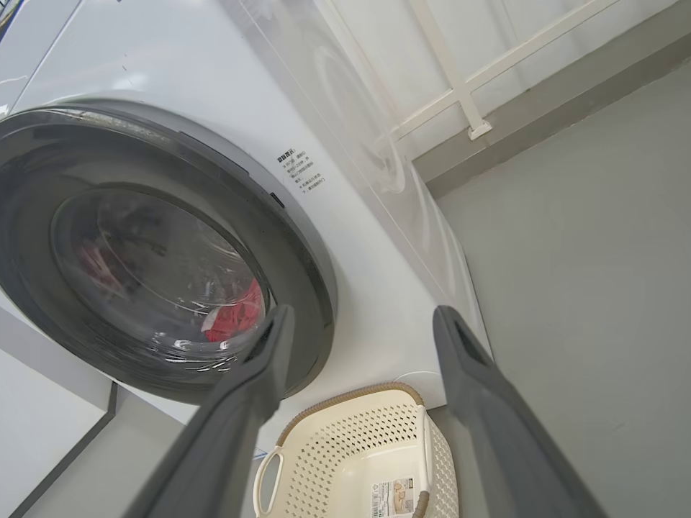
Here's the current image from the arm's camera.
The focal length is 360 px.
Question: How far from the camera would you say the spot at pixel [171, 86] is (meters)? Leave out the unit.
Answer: 0.337

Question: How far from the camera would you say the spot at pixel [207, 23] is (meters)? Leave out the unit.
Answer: 0.303

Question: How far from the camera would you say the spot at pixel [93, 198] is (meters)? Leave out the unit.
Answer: 0.482

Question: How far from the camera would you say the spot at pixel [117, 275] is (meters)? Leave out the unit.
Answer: 0.581

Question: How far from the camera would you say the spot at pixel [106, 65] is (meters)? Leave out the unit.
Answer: 0.330

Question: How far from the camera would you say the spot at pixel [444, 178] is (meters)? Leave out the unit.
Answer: 1.079

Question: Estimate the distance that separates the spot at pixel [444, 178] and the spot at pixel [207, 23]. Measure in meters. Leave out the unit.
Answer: 0.887

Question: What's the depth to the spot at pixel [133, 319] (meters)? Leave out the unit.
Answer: 0.578

